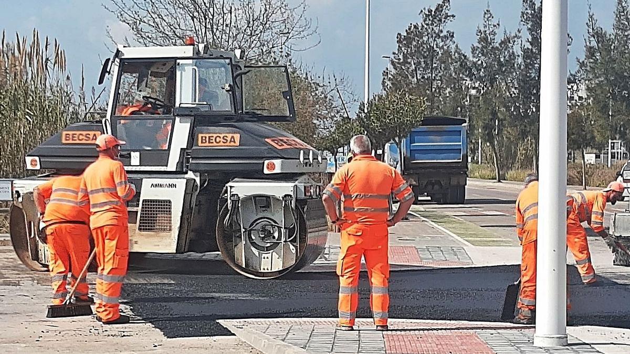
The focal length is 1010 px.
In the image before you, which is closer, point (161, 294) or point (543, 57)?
point (543, 57)

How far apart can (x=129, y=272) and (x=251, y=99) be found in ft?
9.32

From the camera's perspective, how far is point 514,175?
197ft

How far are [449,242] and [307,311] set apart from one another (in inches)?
351

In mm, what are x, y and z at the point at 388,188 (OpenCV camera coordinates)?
(651, 98, 9000)

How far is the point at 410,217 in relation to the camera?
86.6ft

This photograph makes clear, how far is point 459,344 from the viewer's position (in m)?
8.19

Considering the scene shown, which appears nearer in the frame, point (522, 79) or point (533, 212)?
point (533, 212)

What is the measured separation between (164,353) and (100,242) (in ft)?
5.73

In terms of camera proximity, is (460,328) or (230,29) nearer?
(460,328)

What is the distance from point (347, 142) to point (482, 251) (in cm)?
1333

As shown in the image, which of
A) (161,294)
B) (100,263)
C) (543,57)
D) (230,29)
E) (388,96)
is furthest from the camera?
(388,96)

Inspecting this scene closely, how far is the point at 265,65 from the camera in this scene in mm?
13641

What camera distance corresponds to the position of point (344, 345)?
26.7 feet

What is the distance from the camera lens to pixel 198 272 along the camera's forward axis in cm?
1384

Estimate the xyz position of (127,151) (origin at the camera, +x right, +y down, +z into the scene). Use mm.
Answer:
(-2272, -311, 12258)

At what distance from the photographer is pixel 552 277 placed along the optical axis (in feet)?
26.1

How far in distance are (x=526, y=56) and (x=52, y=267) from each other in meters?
45.2

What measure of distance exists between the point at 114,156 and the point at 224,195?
2.25 metres

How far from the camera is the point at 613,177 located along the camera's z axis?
4622 centimetres

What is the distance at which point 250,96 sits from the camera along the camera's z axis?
13508 mm

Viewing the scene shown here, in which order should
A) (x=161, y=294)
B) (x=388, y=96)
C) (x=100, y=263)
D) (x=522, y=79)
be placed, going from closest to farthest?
1. (x=100, y=263)
2. (x=161, y=294)
3. (x=388, y=96)
4. (x=522, y=79)

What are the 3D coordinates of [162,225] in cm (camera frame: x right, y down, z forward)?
(-176, 56, 1171)
